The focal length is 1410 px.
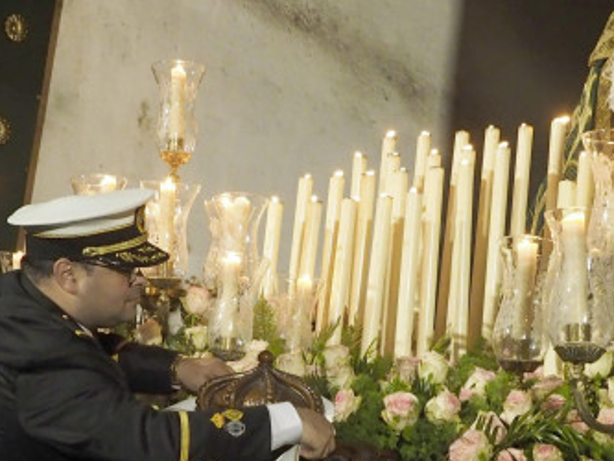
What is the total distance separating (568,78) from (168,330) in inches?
203

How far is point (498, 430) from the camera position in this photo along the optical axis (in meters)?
2.94

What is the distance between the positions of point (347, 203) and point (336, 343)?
2.47 feet

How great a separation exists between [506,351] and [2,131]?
8.60 ft

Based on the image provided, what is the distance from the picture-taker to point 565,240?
2.72 metres

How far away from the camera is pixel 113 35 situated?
212 inches

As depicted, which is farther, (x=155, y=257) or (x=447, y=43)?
(x=447, y=43)

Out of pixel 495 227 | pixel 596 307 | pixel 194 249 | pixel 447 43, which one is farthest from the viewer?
pixel 447 43

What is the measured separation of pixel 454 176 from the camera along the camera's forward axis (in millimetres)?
4124

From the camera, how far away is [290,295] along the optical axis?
3640 mm

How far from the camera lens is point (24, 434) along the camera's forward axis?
298 centimetres

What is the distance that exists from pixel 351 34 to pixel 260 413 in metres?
4.04

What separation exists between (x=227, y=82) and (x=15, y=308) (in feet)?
9.61

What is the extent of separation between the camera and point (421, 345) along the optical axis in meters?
3.96

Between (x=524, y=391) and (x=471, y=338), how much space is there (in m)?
0.82

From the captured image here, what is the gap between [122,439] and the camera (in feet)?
9.09

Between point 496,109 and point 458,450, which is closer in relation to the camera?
point 458,450

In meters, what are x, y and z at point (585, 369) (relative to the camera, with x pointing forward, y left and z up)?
(3.00, -0.58, -0.29)

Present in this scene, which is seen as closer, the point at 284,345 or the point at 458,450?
the point at 458,450

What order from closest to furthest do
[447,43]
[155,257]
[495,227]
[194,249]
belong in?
[155,257], [495,227], [194,249], [447,43]

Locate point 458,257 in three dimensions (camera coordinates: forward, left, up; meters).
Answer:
(3.89, -0.41, -0.07)

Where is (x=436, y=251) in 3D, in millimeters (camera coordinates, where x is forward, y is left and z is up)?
(3991, -361, -60)

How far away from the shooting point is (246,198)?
354cm
